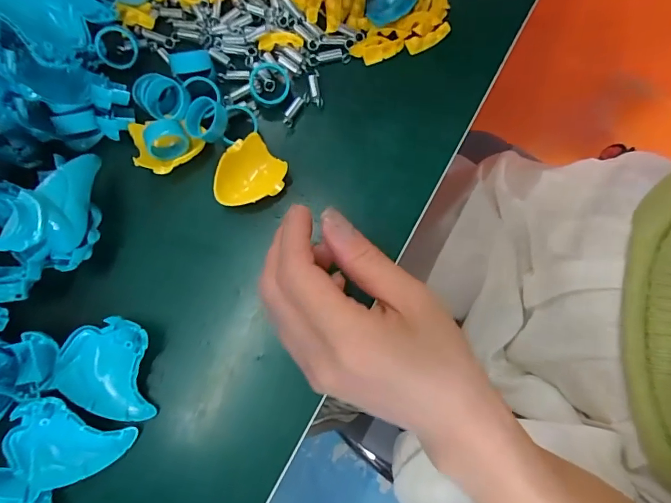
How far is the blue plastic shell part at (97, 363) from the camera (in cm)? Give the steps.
Endpoints: (71, 334), (156, 414)
Actual size ≈ 6.6 cm
Apparent size = √((156 - 71)² + (414 - 334)²) = 117 px
Focal length ≈ 430 px
Depth = focal length × actual size / apparent size = 430 × 6.6 / 117 = 24.3 cm
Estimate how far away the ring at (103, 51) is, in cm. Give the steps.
Endpoints: (116, 24), (116, 69)
Actual size ≈ 2.9 cm
Apparent size = 69 - 24 = 45 px
Depth = focal length × actual size / apparent size = 430 × 2.9 / 45 = 27.7 cm
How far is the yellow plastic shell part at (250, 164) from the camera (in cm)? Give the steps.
Endpoints: (216, 169), (287, 169)
Actual size ≈ 4.4 cm
Apparent size = 287 - 216 = 71 px
Depth = focal length × actual size / apparent size = 430 × 4.4 / 71 = 26.6 cm
